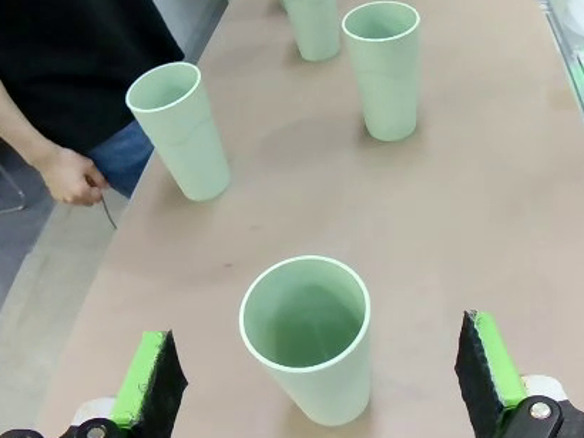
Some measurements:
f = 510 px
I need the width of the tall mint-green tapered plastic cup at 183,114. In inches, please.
3.0
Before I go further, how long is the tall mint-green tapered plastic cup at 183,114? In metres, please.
0.174
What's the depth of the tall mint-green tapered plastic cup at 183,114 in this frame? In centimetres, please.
54.0
